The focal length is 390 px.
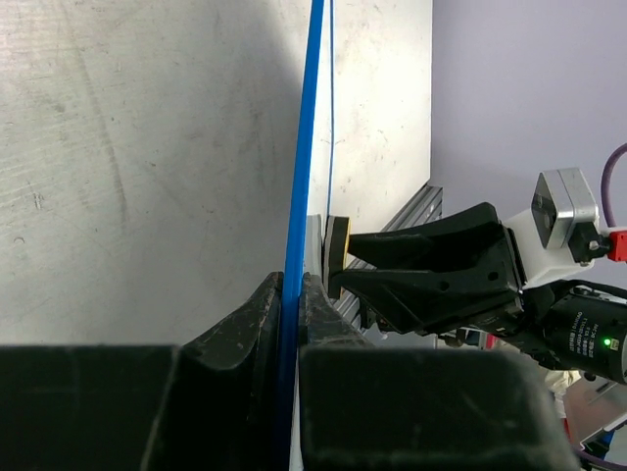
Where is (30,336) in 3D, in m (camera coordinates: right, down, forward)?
(-0.136, 0.048, 0.189)

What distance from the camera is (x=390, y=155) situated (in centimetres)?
55.0

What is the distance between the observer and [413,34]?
1.833 ft

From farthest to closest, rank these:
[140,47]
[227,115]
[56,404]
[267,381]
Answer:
1. [227,115]
2. [140,47]
3. [267,381]
4. [56,404]

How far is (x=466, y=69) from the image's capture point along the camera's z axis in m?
0.68

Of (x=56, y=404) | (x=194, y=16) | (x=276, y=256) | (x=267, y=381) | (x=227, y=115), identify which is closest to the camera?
(x=56, y=404)

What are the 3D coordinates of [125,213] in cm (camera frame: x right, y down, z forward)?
(-10.4, -1.5, 22.2)

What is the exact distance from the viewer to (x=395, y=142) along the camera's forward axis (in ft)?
1.84

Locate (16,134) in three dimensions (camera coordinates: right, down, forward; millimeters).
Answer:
(-131, -47, 171)

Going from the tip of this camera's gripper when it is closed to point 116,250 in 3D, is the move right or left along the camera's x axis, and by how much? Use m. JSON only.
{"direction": "left", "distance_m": 0.104}

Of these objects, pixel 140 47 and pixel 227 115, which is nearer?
pixel 140 47

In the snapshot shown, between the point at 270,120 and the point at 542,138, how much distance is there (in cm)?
57.1

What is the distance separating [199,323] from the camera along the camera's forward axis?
0.28 metres

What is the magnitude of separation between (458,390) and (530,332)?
1.112ft

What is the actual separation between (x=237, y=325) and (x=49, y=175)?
5.97 inches

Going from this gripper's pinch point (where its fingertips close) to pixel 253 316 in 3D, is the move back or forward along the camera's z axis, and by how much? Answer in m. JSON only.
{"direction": "back", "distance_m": 0.052}

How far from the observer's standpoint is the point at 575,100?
620 mm

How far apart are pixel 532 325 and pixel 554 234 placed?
0.11 m

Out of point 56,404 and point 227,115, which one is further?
point 227,115

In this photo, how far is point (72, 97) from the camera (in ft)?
0.62

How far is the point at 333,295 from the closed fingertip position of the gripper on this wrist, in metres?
0.16

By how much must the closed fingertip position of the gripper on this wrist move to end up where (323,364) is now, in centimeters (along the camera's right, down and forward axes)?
(0.7, -0.6, -11.7)

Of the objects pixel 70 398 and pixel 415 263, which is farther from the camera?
pixel 415 263

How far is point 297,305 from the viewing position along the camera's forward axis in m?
0.12

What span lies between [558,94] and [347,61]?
0.44 metres

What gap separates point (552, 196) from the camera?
0.789ft

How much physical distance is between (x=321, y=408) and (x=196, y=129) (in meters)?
0.25
